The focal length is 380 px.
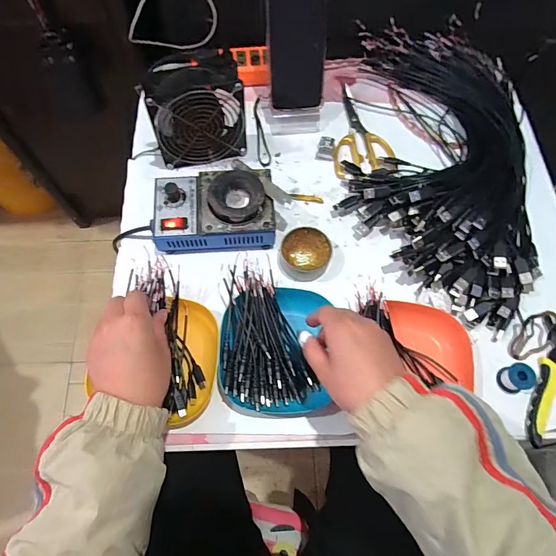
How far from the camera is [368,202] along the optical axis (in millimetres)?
512

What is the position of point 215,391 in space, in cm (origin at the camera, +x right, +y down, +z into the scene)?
(-7.1, 12.9, 42.2)

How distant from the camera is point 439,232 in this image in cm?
48.1

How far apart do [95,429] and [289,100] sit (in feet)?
1.623

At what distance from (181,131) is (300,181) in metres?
0.172

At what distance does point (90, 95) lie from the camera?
673 mm

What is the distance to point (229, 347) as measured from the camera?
1.372 ft

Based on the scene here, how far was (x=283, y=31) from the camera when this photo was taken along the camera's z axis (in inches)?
20.81

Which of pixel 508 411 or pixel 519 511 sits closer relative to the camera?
pixel 519 511

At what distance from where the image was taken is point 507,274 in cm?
45.6

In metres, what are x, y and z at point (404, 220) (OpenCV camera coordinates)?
(0.161, -0.071, 0.499)

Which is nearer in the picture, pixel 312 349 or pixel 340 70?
pixel 312 349

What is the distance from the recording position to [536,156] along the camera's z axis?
57.4 centimetres

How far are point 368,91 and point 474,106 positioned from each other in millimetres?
156

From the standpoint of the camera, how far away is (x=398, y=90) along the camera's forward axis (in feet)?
2.062

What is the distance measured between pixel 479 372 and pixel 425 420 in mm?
219

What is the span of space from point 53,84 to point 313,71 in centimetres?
44.4

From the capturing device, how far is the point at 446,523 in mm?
260

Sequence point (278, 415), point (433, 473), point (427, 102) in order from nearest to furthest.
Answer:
1. point (433, 473)
2. point (278, 415)
3. point (427, 102)

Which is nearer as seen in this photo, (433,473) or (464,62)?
(433,473)

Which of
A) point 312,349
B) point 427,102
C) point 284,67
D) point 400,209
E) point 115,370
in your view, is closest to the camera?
point 115,370

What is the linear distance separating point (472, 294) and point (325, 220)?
0.665 feet

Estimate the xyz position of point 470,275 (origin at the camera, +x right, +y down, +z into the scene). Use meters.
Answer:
(0.225, -0.002, 0.455)
